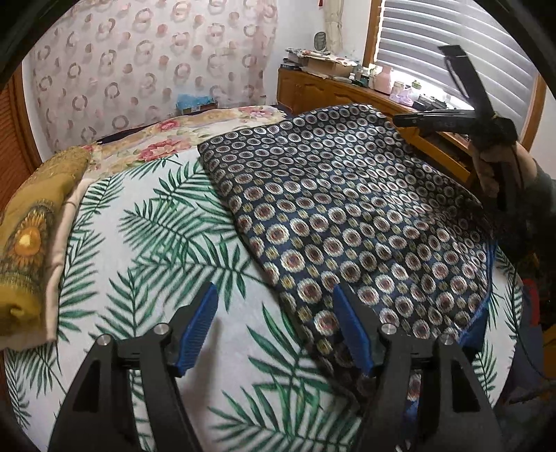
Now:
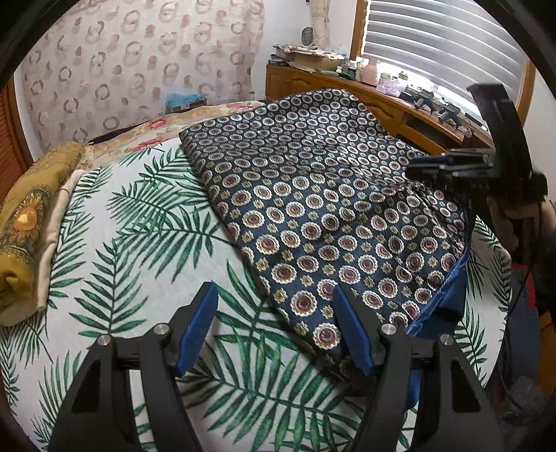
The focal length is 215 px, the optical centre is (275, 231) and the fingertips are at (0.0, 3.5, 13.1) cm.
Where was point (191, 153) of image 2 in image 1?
[214, 171]
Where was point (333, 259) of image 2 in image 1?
[374, 303]
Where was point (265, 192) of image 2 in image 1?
[302, 226]
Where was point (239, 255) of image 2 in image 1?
[277, 298]
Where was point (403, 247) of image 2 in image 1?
[435, 287]
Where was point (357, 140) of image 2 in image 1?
[385, 162]
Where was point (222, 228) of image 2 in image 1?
[256, 266]
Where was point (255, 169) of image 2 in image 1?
[289, 197]
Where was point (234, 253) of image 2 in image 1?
[270, 296]
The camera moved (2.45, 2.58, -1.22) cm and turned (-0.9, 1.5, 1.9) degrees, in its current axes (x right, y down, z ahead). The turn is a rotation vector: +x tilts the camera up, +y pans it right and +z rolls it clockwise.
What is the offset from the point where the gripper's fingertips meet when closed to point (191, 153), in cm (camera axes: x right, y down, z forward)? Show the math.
Match in image 1: (214, 171)
Lens distortion: too large to triangulate
Depth ≈ 22.2 cm
Right of the camera ≈ -9.7 cm
Down from the camera ≈ -8.9 cm
Offset = (right, down, depth) - fingertips = (-9.7, -8.9, 22.2) - (0.0, 3.5, 13.1) = (-9.7, -12.4, 9.1) cm
Would the fingertips close on that exact spot? no
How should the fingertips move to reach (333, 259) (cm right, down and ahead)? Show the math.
Match in image 1: (374, 303)
Lens distortion: too large to triangulate
Depth ≈ 14.3 cm
Right of the camera ≈ 4.0 cm
Down from the camera ≈ 2.0 cm
Offset = (right, down, depth) - fingertips = (4.0, 2.0, 14.3) - (0.0, 3.5, 13.1) = (4.0, -1.5, 1.2) cm
Would the fingertips close on that exact spot? no
